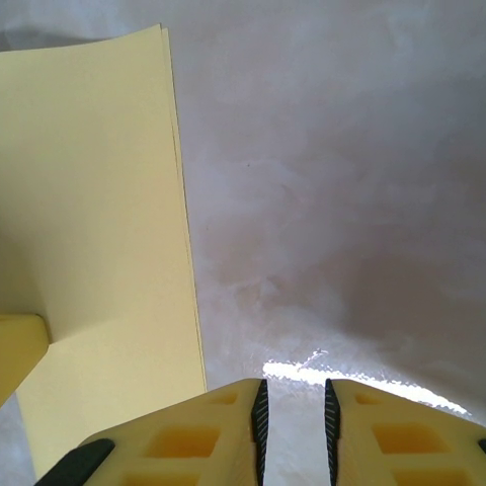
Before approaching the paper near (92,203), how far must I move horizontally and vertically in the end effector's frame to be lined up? It's 7.3 cm left and 2.5 cm up in the gripper's frame.
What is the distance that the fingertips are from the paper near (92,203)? 10.2 cm from the fingertips.
